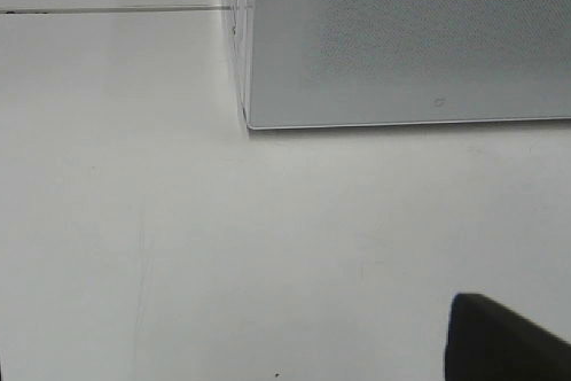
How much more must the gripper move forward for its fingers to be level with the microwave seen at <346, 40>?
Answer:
Looks like 15.4 in.
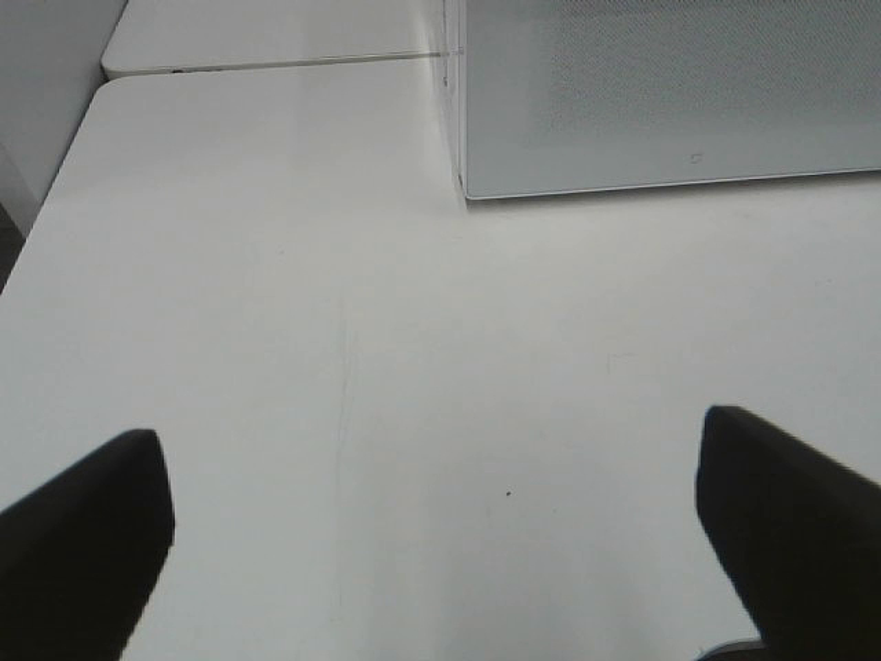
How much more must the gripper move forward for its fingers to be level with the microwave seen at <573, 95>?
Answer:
Looks like 14.9 in.
